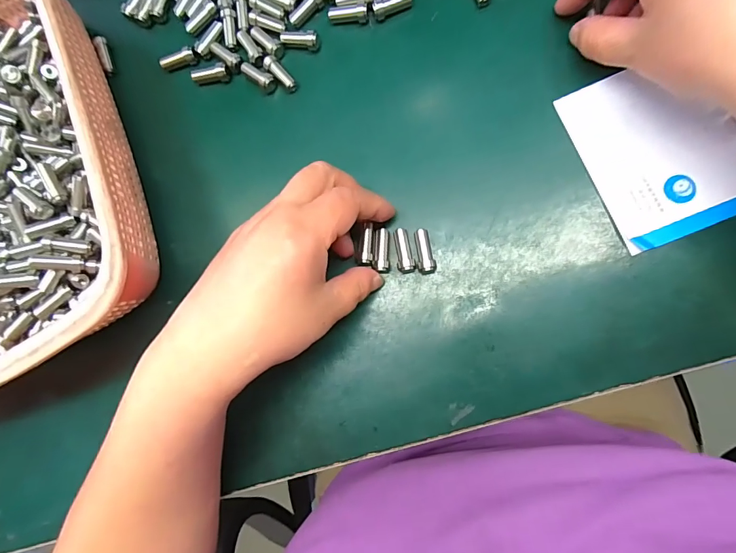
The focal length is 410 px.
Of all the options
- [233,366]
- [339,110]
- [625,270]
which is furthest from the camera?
[339,110]

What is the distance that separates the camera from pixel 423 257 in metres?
0.25

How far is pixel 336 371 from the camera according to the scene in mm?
254

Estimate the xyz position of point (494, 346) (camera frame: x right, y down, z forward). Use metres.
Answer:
(0.075, 0.041, 0.241)

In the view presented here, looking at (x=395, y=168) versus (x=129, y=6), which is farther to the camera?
(x=129, y=6)

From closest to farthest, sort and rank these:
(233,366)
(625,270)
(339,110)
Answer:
(233,366) → (625,270) → (339,110)

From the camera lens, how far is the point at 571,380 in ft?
0.77

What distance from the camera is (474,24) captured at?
26.7 centimetres

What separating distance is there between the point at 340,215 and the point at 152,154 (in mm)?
172

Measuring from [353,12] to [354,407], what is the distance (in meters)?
0.26

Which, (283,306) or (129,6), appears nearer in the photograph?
(283,306)

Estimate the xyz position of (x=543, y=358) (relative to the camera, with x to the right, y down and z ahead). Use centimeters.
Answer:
(10.3, 4.8, 23.8)

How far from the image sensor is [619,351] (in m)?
0.23

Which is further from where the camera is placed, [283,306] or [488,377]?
[488,377]

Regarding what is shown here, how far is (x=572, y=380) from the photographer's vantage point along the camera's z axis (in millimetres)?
234

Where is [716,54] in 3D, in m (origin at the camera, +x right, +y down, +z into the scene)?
(0.155, -0.099, 0.180)

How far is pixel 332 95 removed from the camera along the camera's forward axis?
276 mm

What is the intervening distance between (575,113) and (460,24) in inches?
3.79

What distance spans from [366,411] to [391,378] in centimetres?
2.5

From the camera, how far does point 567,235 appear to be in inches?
9.56

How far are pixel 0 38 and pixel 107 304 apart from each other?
0.797 feet

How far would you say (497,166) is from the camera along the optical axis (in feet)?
0.83

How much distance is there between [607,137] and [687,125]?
4.3cm
